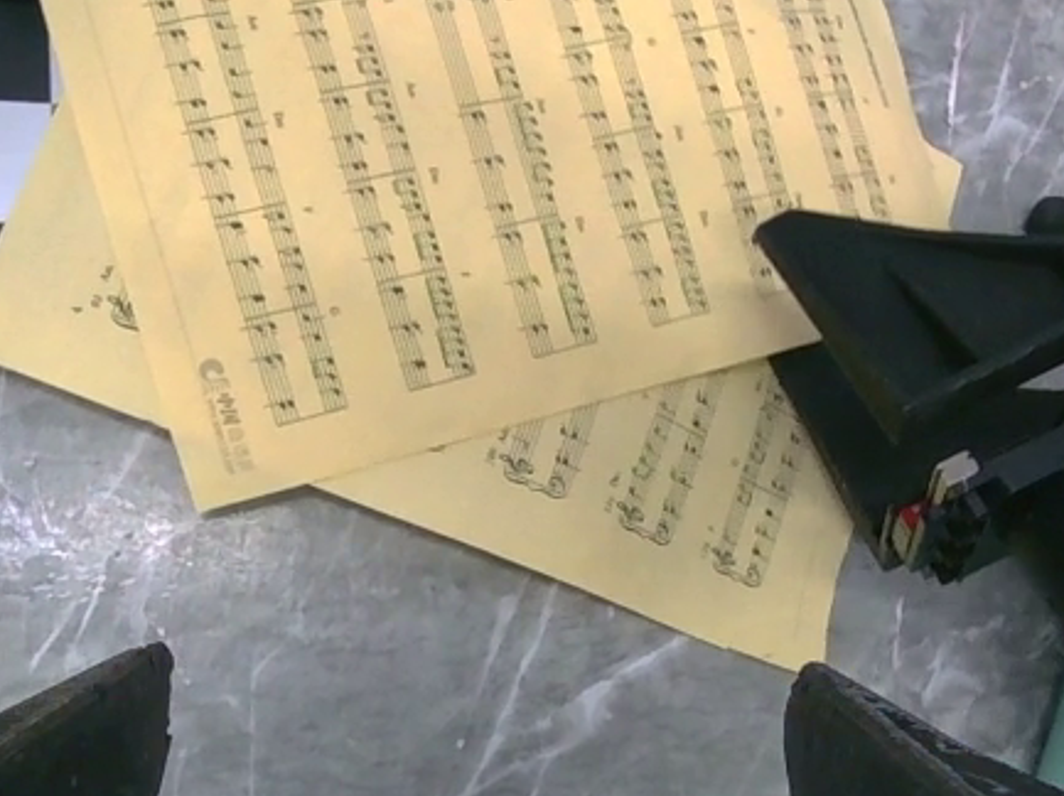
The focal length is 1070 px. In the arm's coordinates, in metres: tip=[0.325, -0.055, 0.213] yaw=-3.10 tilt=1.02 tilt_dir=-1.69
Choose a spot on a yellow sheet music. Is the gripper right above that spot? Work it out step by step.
Yellow sheet music: at (445, 156)
Where the gripper would land: (342, 668)
Error right in the picture ~ 0.024 m
Error up in the picture ~ 0.161 m
Picture right, in the arm's axes = (cos(yaw), sin(yaw)) = (cos(-3.10), sin(-3.10)) = (-0.999, -0.042)
Picture up, in the arm's axes = (-sin(yaw), cos(yaw)) = (0.042, -0.999)
Move = error right * picture right + error up * picture up = 0.024 * (-0.999, -0.042) + 0.161 * (0.042, -0.999) = (-0.017, -0.162) m
Goal = tip + move = (0.325, -0.055) + (-0.017, -0.162) = (0.308, -0.217) m
Distance to move = sqrt((-0.017)**2 + (-0.162)**2) = 0.163 m
Lined up (within 0.02 m)? 0.163 >= 0.02, so no
